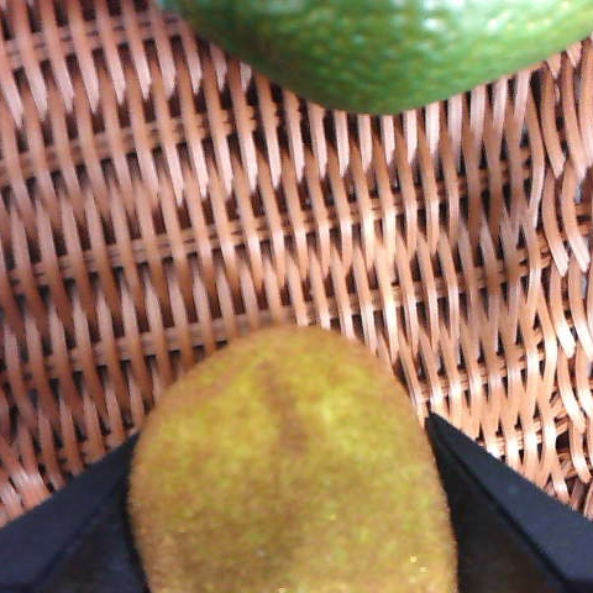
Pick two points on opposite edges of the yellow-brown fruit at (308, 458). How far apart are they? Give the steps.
Physical size ≈ 4.9 cm
Edges: (134, 458), (434, 458)
Size in pixels = 434 - 134 = 300 px
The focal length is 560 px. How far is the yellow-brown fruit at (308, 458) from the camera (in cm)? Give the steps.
Depth = focal length * physical size / size in pixels = 560 * 4.9 / 300 = 9.1 cm
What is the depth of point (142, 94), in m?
0.119
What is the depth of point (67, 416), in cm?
13.0
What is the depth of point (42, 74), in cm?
11.6
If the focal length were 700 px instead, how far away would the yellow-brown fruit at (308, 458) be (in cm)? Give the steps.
Depth = focal length * physical size / size in pixels = 700 * 4.9 / 300 = 11.4 cm
